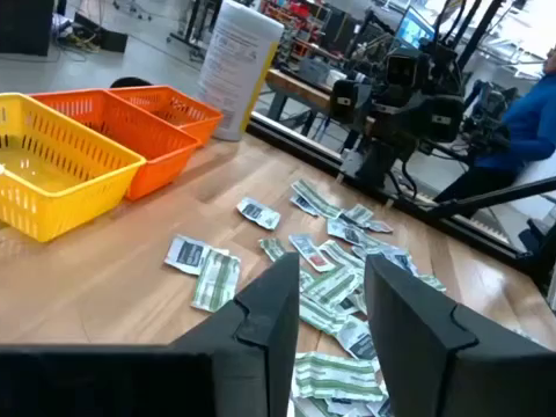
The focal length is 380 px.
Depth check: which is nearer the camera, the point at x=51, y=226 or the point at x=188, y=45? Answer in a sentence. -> The point at x=51, y=226 is closer to the camera.
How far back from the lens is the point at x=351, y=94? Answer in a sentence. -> Its depth is about 56.2 cm.
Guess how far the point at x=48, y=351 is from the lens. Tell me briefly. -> Around 3.6 cm.
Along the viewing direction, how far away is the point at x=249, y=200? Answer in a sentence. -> It's roughly 51.1 cm from the lens.
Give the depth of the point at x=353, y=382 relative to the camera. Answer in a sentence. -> The camera is 29.8 cm from the point at x=353, y=382.
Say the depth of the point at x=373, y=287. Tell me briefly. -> Looks like 9.3 cm.
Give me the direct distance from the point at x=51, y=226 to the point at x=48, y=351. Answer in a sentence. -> That's roughly 30.6 cm.
